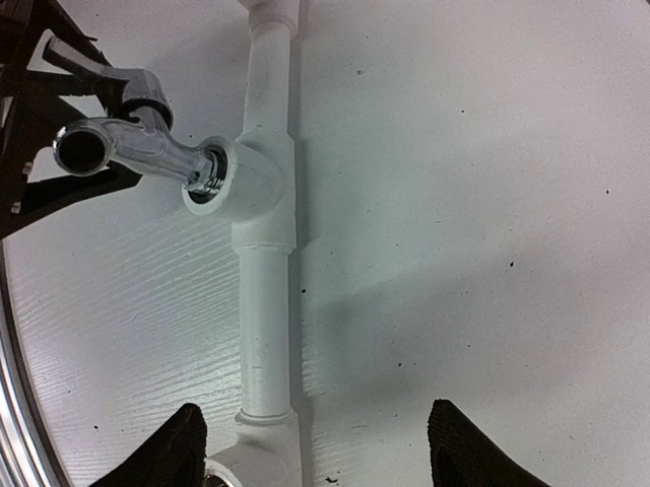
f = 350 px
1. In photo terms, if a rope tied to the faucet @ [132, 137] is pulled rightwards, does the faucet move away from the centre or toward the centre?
Toward the centre.
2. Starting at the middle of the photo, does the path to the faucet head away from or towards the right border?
Away from.
